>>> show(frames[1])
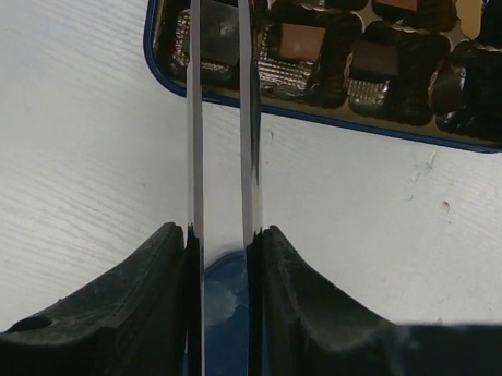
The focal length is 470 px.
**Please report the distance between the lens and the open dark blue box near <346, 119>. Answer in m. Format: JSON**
{"result_m": 0.209}

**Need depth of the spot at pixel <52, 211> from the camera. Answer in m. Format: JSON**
{"result_m": 0.250}

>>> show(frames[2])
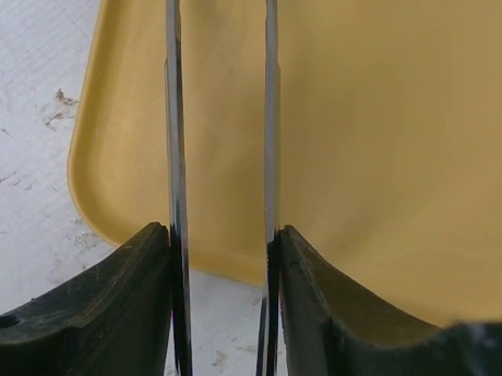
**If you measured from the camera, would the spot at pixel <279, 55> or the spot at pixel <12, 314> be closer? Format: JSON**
{"result": "spot at pixel <12, 314>"}

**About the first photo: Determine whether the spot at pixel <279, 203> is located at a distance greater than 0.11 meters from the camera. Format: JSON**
{"result": true}

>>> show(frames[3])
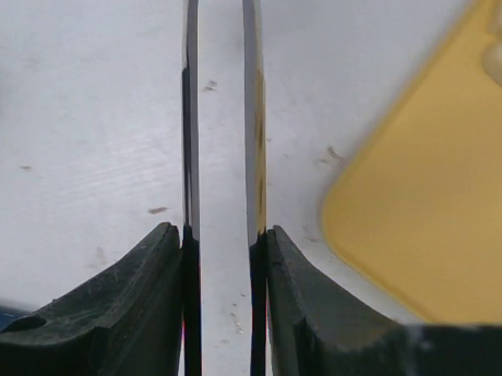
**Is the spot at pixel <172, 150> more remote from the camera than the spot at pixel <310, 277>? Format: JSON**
{"result": true}

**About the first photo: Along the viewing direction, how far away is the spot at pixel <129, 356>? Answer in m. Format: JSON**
{"result_m": 0.072}

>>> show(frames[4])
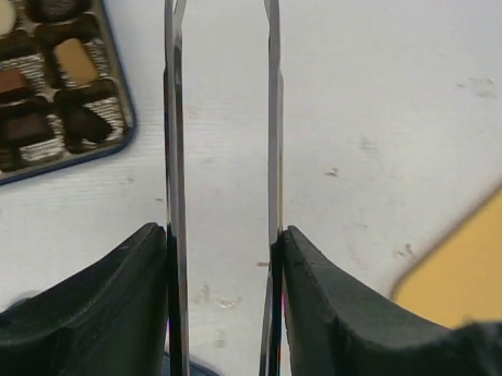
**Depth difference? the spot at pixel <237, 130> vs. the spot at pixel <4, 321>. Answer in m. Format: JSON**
{"result_m": 0.296}

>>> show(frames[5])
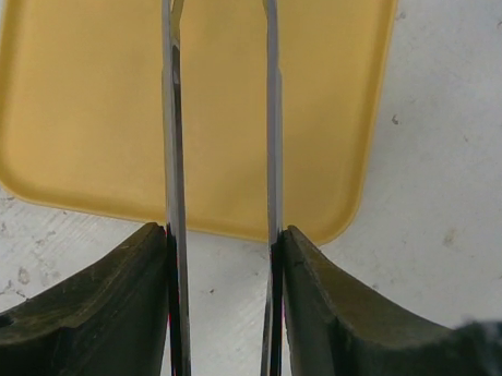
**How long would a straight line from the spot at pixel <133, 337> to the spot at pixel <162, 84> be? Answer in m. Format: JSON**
{"result_m": 0.203}

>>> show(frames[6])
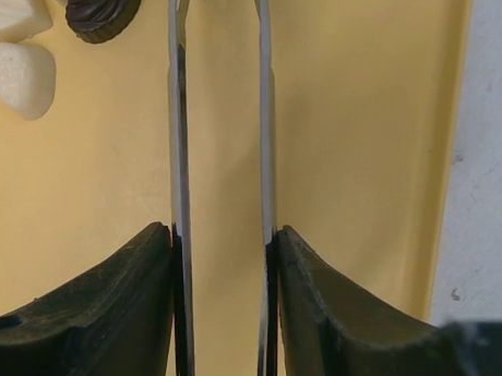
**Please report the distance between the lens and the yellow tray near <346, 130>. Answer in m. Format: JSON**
{"result_m": 0.210}

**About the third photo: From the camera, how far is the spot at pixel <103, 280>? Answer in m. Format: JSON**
{"result_m": 0.096}

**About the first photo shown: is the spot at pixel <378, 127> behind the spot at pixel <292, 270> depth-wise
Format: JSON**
{"result": true}

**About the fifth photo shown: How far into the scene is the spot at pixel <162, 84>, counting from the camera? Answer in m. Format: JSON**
{"result_m": 0.278}

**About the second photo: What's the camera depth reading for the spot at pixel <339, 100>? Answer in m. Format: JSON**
{"result_m": 0.199}

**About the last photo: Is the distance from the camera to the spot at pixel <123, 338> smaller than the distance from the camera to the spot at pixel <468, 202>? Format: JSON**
{"result": true}

